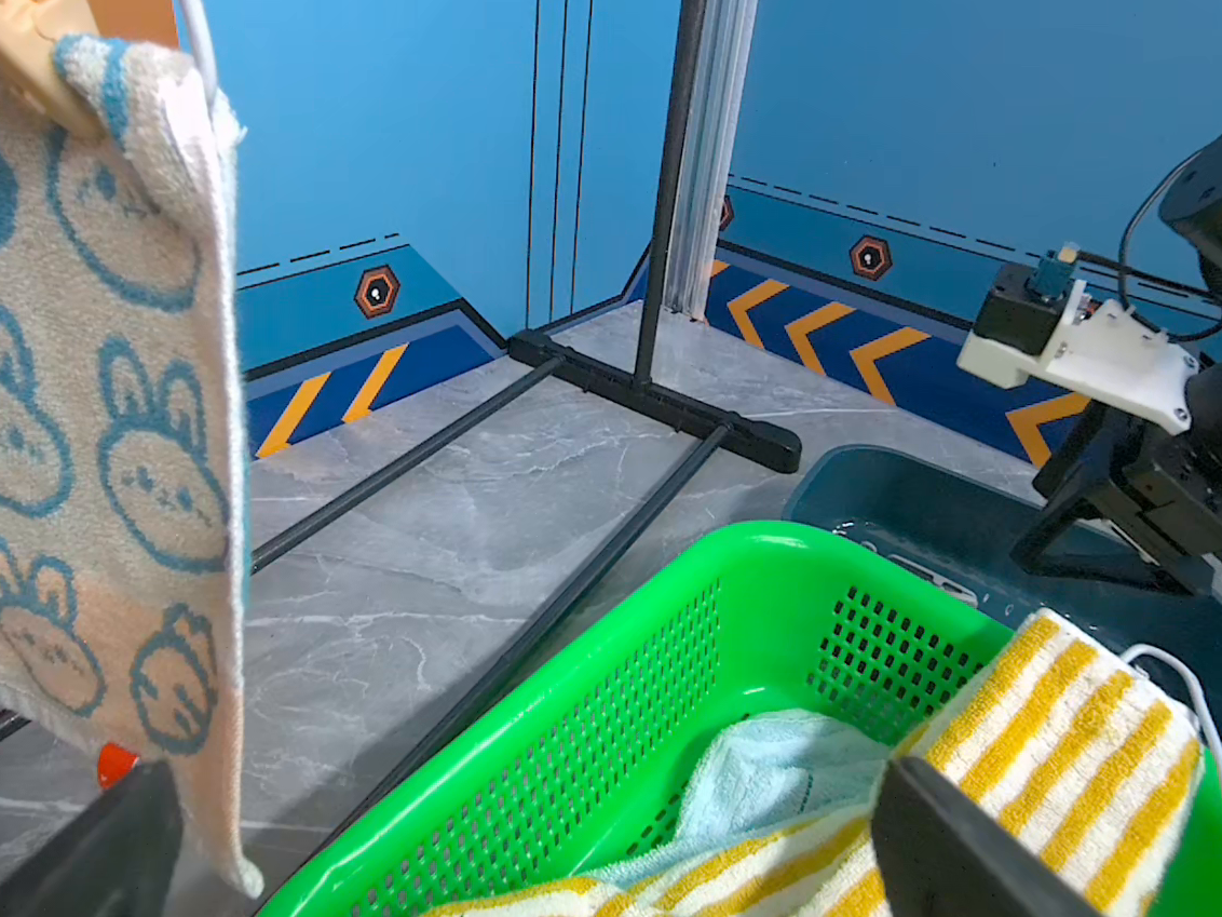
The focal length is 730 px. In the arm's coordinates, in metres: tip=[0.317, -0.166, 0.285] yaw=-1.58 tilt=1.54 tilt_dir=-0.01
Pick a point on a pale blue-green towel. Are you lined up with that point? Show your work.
Pale blue-green towel: at (774, 762)
Going straight down, the gripper lands: below the picture
Offset right in the picture ≈ 0.137 m
Offset up in the picture ≈ 0.188 m
Picture right, in the arm's axes = (cos(yaw), sin(yaw)) = (cos(-1.58), sin(-1.58)) = (-0.009, -1.000)
Picture up, in the arm's axes = (-sin(yaw), cos(yaw)) = (1.000, -0.009)
Move = offset right · picture right + offset up · picture up = 0.137 · (-0.009, -1.000) + 0.188 · (1.000, -0.009) = (0.187, -0.139) m
New position = tip + move = (0.317, -0.166) + (0.187, -0.139) = (0.504, -0.305) m
Length of the move = √(0.187² + (-0.139)²) = 0.233 m
Lined up (within 0.02 m)? 0.233 ≥ 0.02, so no
